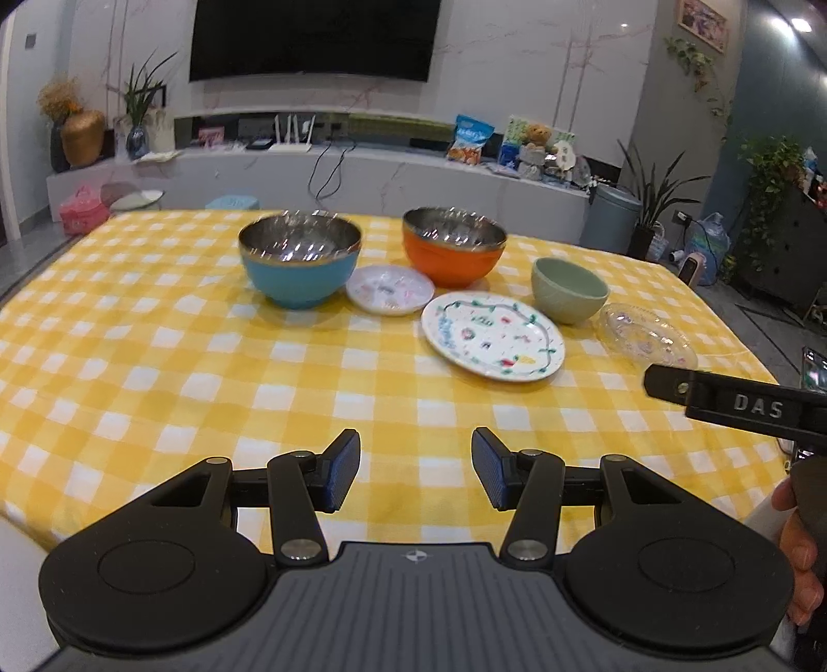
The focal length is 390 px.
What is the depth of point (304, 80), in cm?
151.4
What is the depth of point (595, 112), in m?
1.61
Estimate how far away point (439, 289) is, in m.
0.45
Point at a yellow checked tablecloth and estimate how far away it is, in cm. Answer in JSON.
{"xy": [155, 372], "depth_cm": 27.7}
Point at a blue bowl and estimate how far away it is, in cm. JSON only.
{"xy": [300, 264], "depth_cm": 32.3}
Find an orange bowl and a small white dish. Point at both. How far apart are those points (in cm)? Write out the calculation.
Orange bowl: pixel (454, 254), depth ≈ 40.2 cm
Small white dish: pixel (391, 290), depth ≈ 43.0 cm
Difference in the image plane ≈ 7.7 cm
Depth difference = 43.0 - 40.2 = 2.8 cm
Total distance = sqrt(difference in the image plane^2 + depth difference^2) = sqrt(7.7^2 + 2.8^2) = 8.2 cm
